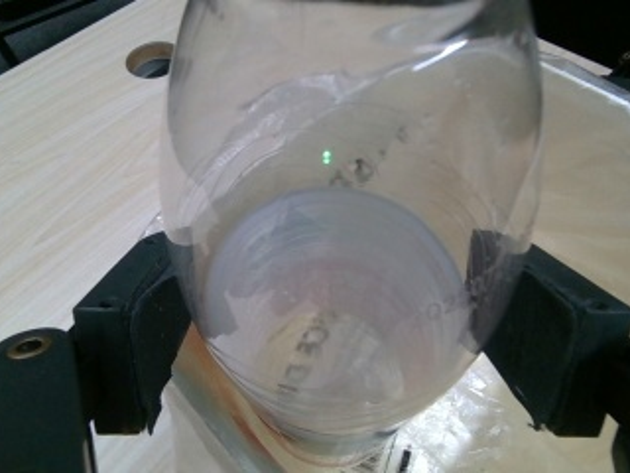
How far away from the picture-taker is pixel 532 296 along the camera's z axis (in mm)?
82

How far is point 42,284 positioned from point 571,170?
28.7cm

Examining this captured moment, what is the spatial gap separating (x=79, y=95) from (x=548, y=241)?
352 mm

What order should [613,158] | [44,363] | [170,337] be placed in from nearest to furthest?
[44,363]
[170,337]
[613,158]

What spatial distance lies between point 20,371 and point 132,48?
388 mm

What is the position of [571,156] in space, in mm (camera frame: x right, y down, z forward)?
(97, -30, 165)

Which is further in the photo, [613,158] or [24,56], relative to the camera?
[24,56]

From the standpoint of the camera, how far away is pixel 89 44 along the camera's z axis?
375mm

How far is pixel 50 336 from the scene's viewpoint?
65mm

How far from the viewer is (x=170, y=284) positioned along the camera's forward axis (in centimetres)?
8.1

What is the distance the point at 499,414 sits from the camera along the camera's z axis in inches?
8.72

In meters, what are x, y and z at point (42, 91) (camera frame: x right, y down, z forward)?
(-0.226, -0.120, 0.342)

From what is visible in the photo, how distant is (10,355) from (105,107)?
324 millimetres

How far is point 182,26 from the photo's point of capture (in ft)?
1.298

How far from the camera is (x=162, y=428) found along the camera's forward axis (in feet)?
0.715

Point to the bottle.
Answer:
[351,237]

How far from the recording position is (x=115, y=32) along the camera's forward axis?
1.264 ft

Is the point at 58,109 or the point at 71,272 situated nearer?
the point at 71,272
